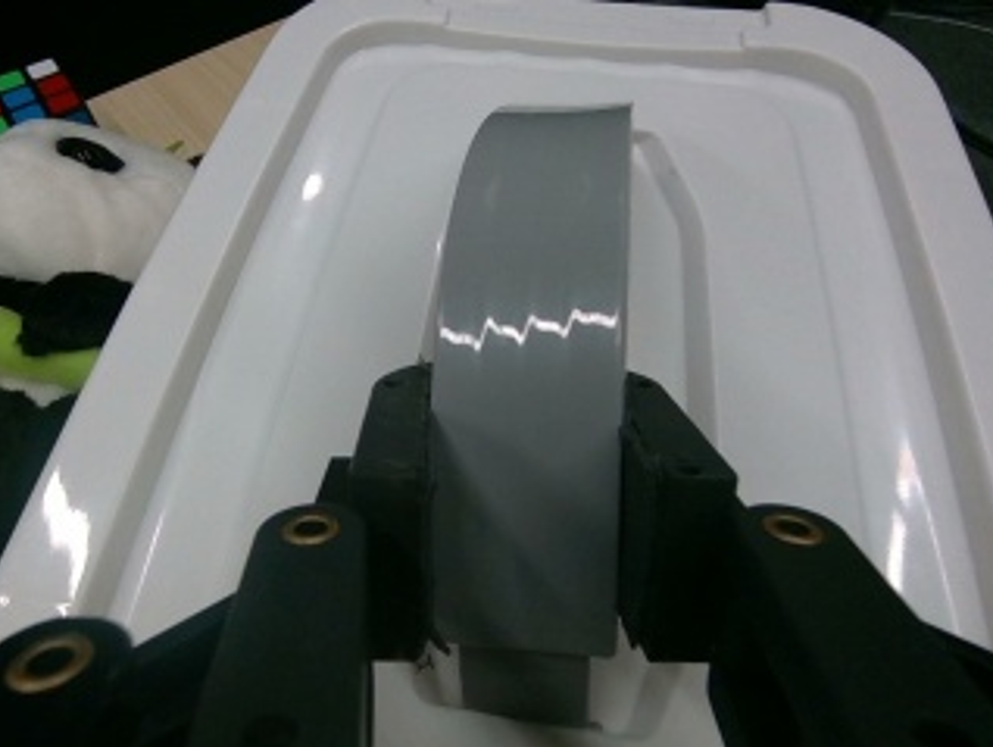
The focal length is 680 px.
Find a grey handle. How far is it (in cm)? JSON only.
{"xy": [535, 342], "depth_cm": 9.7}
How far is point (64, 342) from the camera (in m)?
0.197
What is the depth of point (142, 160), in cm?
27.8
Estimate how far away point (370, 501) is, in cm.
7.7
